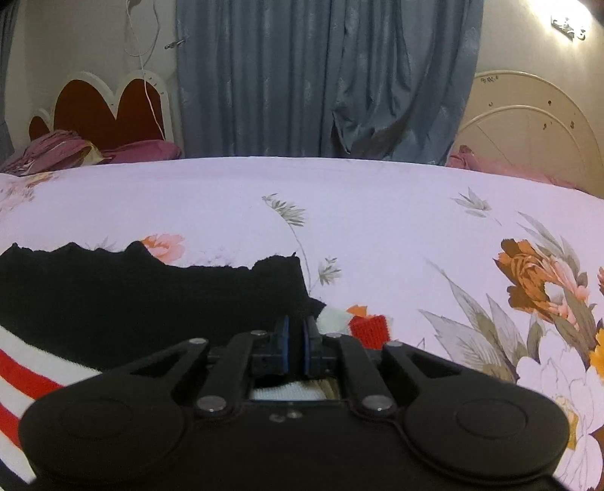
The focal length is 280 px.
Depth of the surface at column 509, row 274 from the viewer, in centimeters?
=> approx. 19.8 centimeters
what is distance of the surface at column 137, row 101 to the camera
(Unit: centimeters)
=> approx. 119.8 centimeters
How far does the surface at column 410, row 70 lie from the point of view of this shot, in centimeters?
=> approx. 91.3 centimeters
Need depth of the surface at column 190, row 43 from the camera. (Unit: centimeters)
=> approx. 100.4 centimeters
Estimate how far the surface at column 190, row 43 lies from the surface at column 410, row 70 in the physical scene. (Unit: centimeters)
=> approx. 103.2 centimeters
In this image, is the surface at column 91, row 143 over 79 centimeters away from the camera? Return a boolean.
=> true
